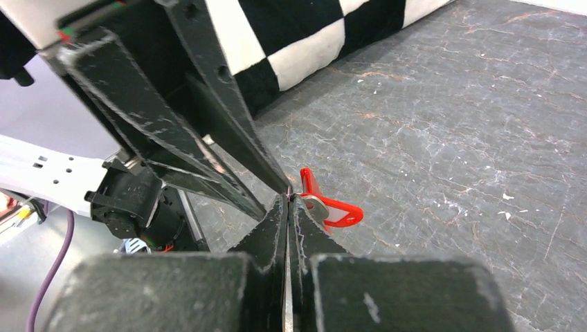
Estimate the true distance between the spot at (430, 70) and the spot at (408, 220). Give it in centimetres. 29.1 cm
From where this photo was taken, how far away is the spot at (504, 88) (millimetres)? 446 mm
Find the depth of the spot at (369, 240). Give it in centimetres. 37.6 cm
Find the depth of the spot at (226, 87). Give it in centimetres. 15.9 cm
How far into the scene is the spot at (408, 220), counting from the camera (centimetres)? 37.5 cm
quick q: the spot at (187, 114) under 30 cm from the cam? Yes
